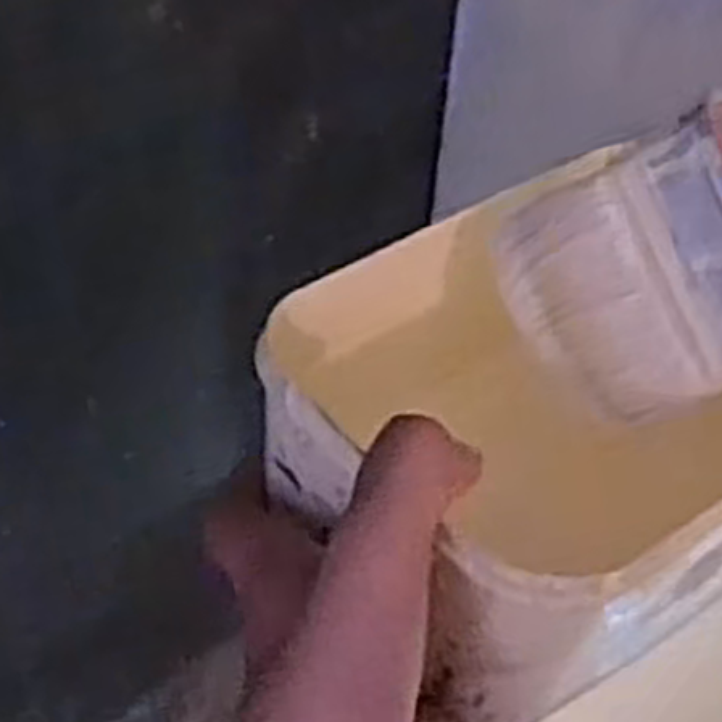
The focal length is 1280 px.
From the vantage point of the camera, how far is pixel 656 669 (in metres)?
2.484

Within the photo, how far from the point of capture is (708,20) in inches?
23.81

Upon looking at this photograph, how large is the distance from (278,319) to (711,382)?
126mm

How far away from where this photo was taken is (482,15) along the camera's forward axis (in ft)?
2.265

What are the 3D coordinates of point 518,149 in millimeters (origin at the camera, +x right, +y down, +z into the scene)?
(81, -110, 726)

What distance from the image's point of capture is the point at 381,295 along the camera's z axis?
0.427 meters

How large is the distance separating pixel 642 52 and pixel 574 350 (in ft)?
0.893

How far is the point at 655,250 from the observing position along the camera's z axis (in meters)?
0.391

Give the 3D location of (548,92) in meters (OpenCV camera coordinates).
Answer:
(0.092, -0.132, 0.694)

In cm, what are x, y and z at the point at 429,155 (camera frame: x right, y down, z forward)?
(3.6, -11.2, 75.2)

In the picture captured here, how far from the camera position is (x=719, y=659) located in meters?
2.562

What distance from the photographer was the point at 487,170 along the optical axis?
0.743m

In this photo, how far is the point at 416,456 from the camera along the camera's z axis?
32.7 cm

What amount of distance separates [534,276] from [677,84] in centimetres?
25.9

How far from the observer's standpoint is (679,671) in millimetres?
2508

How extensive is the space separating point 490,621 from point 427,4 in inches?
17.10

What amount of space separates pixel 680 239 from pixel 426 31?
1.144 ft
